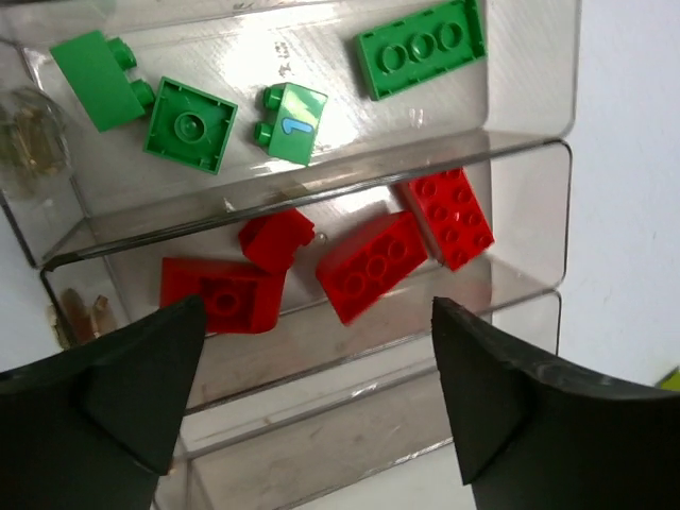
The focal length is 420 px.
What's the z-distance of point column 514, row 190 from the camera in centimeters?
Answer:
26.4 cm
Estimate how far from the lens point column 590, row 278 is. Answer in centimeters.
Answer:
31.2 cm
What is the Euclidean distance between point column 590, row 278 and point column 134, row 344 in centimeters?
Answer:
32.2 cm
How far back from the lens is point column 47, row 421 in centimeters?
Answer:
6.8 cm
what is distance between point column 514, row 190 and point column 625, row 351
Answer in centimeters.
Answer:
20.3 cm
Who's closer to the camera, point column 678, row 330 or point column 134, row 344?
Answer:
point column 134, row 344
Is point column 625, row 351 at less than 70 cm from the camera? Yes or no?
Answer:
yes
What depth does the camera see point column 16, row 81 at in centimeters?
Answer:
15.6 cm
